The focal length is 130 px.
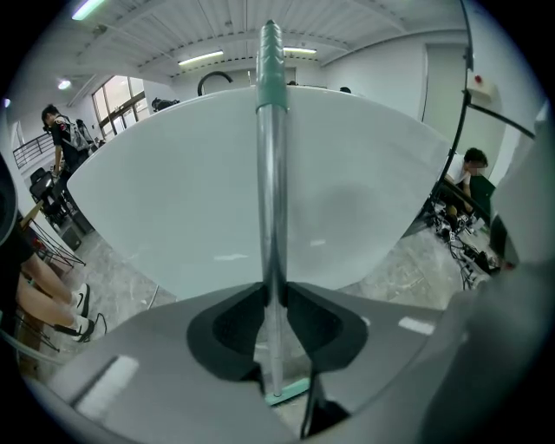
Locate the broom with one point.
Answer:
(270,174)

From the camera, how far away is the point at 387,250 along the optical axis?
1.078 ft

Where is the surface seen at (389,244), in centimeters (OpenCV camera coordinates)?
(33.3, 6.6, 30.7)

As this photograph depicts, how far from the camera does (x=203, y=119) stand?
76 millimetres

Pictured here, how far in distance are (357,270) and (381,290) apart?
0.237 meters

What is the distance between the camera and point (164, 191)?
0.100 m

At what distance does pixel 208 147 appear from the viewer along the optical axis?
0.298 feet

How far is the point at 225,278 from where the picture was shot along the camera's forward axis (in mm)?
213

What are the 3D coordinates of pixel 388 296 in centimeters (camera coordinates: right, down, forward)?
(46.8, 30.5, 39.6)

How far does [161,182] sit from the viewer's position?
95mm

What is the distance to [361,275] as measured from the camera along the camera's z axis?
40.7 centimetres

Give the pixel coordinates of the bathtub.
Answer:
[174,200]

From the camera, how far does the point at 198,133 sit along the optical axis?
0.081 metres
